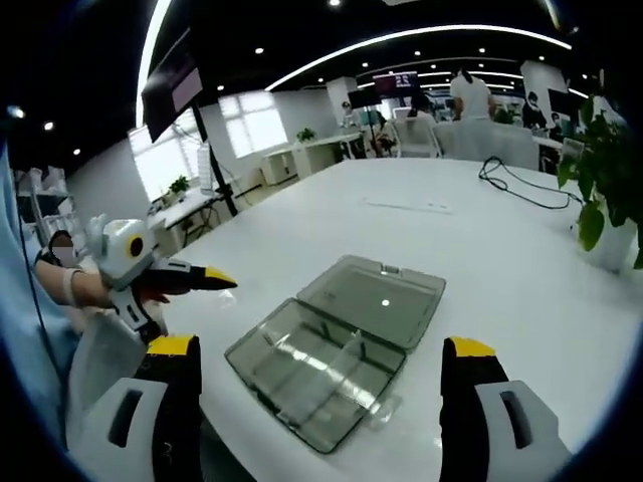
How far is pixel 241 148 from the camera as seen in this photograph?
4.276 metres

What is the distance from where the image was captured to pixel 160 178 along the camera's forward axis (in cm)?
325.1

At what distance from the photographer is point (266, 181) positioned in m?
4.646

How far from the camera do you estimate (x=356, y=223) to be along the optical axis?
1.610 feet

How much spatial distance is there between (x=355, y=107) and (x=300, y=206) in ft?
10.667

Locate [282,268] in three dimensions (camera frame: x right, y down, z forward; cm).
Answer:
(-7.7, 4.4, 40.5)

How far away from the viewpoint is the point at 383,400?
142 mm

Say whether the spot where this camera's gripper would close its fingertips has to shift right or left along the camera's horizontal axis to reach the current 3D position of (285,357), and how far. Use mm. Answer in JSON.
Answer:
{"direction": "left", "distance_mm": 49}

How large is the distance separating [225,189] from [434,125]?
160.1 centimetres

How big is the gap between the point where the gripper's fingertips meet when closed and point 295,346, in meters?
0.142

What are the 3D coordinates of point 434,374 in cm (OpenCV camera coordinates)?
(11.5, 13.2, 16.8)

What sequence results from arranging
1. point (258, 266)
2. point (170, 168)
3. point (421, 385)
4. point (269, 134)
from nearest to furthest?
point (421, 385)
point (258, 266)
point (170, 168)
point (269, 134)

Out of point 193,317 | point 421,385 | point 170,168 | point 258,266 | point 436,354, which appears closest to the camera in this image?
point 421,385

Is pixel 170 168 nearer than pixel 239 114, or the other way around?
pixel 170 168

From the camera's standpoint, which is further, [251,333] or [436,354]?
[251,333]

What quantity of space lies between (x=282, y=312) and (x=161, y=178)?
466.5 centimetres

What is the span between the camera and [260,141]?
4530 millimetres

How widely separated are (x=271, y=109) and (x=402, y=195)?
535.0 cm

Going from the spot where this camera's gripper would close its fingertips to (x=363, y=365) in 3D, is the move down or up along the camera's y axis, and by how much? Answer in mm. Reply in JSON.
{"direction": "down", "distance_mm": 68}

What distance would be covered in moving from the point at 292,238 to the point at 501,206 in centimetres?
53.9

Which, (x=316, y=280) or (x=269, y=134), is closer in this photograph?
(x=316, y=280)

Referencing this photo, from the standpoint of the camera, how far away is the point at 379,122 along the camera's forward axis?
10.234 ft

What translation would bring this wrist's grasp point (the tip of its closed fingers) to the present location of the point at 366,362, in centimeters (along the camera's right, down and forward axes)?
(4.4, 6.5, 8.0)

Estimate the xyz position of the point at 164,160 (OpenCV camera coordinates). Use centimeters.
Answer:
(-327.0, -177.5, 323.1)

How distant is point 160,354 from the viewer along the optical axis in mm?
61

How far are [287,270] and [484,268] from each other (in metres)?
0.346

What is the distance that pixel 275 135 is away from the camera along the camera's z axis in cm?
474.0
